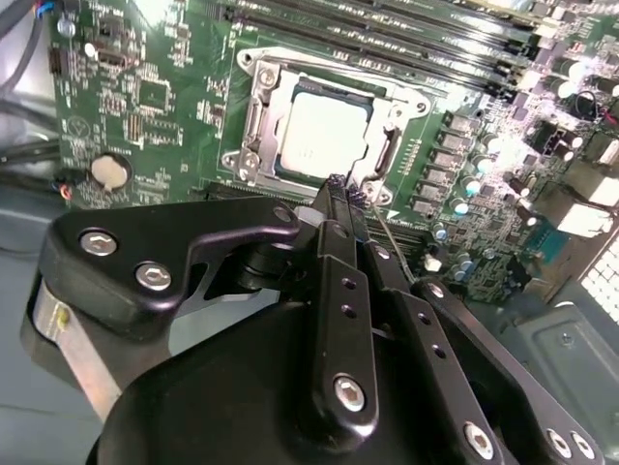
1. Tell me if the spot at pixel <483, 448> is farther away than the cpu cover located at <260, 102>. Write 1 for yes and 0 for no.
0
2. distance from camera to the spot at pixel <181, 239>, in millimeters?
82 mm.
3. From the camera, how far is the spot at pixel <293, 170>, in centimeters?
21.8 cm.
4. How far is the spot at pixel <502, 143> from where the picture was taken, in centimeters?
20.6 cm.
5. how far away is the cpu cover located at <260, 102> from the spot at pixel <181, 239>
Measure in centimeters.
13.3 cm.
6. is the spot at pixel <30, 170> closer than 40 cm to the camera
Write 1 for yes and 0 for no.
1
